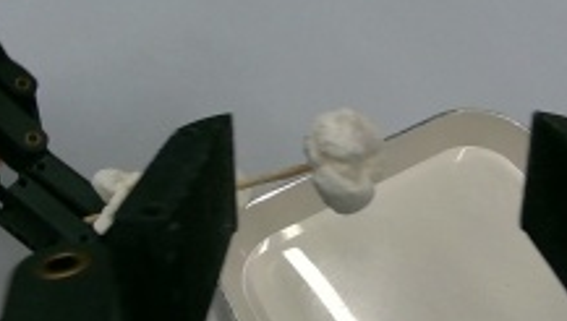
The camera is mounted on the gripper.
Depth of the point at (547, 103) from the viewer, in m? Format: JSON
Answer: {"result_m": 0.281}
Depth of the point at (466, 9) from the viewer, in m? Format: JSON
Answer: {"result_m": 0.348}
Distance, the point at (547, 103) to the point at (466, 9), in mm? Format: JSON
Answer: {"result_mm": 97}
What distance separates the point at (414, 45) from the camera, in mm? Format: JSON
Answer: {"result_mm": 327}
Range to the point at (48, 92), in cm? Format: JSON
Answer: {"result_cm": 33.0}
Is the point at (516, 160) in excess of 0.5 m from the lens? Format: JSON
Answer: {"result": false}
